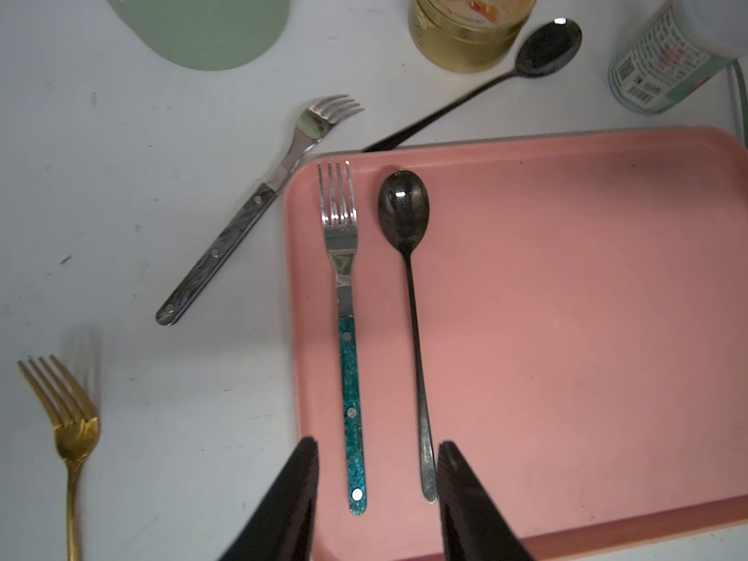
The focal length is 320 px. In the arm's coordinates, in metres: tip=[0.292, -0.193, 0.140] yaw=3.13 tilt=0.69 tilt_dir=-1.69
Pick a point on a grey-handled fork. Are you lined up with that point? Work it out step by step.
Grey-handled fork: at (248, 214)
Spot straight below the gripper: (365, 393)
Gap right in the picture: about -0.084 m
Gap up in the picture: about 0.116 m
Picture right, in the arm's axes = (cos(yaw), sin(yaw)) = (cos(3.13), sin(3.13)) = (-1.000, 0.012)
Picture up, in the arm's axes = (-sin(yaw), cos(yaw)) = (-0.012, -1.000)
Move = gap right * picture right + gap up * picture up = -0.084 * (-1.000, 0.012) + 0.116 * (-0.012, -1.000) = (0.083, -0.117) m
Target = tip + move = (0.292, -0.193) + (0.083, -0.117) = (0.375, -0.310) m
Distance to move = sqrt(0.083^2 + (-0.117)^2) = 0.143 m
Lined up (within 0.02 m)? 0.143 >= 0.02, so no
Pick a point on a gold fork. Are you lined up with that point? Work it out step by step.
Gold fork: at (75, 433)
Spot straight below the gripper: (365, 393)
Gap right in the picture: about -0.187 m
Gap up in the picture: about -0.021 m
Picture right, in the arm's axes = (cos(yaw), sin(yaw)) = (cos(3.13), sin(3.13)) = (-1.000, 0.012)
Picture up, in the arm's axes = (-sin(yaw), cos(yaw)) = (-0.012, -1.000)
Move = gap right * picture right + gap up * picture up = -0.187 * (-1.000, 0.012) + (-0.021) * (-0.012, -1.000) = (0.187, 0.019) m
Target = tip + move = (0.292, -0.193) + (0.187, 0.019) = (0.479, -0.174) m
Distance to move = sqrt(0.187^2 + 0.019^2) = 0.188 m
Lined up (within 0.02 m)? 0.188 >= 0.02, so no
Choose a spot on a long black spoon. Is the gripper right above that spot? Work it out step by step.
Long black spoon: at (550, 46)
Spot straight below the gripper: (365, 393)
Gap right in the picture: about 0.149 m
Gap up in the picture: about 0.255 m
Picture right, in the arm's axes = (cos(yaw), sin(yaw)) = (cos(3.13), sin(3.13)) = (-1.000, 0.012)
Picture up, in the arm's axes = (-sin(yaw), cos(yaw)) = (-0.012, -1.000)
Move = gap right * picture right + gap up * picture up = 0.149 * (-1.000, 0.012) + 0.255 * (-0.012, -1.000) = (-0.152, -0.253) m
Target = tip + move = (0.292, -0.193) + (-0.152, -0.253) = (0.140, -0.446) m
Distance to move = sqrt((-0.152)^2 + (-0.253)^2) = 0.295 m
Lined up (within 0.02 m)? 0.295 >= 0.02, so no
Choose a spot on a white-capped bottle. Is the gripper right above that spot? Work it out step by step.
White-capped bottle: at (681, 53)
Spot straight below the gripper: (365, 393)
Gap right in the picture: about 0.221 m
Gap up in the picture: about 0.220 m
Picture right, in the arm's axes = (cos(yaw), sin(yaw)) = (cos(3.13), sin(3.13)) = (-1.000, 0.012)
Picture up, in the arm's axes = (-sin(yaw), cos(yaw)) = (-0.012, -1.000)
Move = gap right * picture right + gap up * picture up = 0.221 * (-1.000, 0.012) + 0.220 * (-0.012, -1.000) = (-0.224, -0.217) m
Target = tip + move = (0.292, -0.193) + (-0.224, -0.217) = (0.068, -0.410) m
Distance to move = sqrt((-0.224)^2 + (-0.217)^2) = 0.312 m
Lined up (within 0.02 m)? 0.312 >= 0.02, so no
